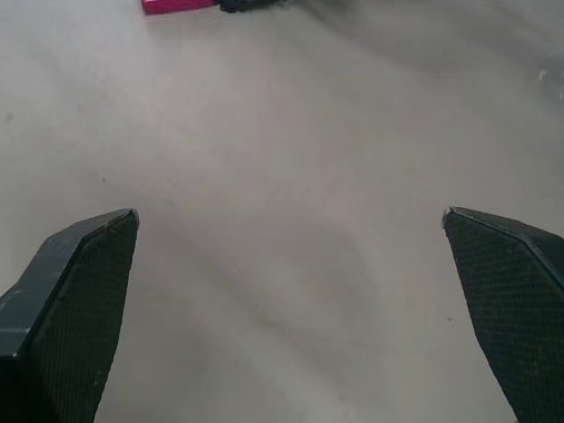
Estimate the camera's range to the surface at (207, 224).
14.6 cm
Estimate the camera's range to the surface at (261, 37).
18.4 cm
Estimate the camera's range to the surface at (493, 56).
20.9 cm
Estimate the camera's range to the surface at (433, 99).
19.1 cm
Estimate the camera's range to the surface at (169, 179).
14.9 cm
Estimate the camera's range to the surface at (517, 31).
21.9 cm
